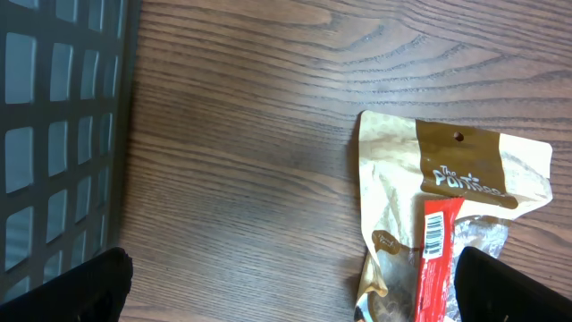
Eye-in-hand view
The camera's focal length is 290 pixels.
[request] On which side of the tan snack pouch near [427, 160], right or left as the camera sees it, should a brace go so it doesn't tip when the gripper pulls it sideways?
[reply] Left
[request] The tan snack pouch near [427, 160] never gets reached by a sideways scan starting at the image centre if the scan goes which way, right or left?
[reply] Left
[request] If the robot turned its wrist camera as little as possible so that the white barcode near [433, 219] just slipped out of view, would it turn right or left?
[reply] Left
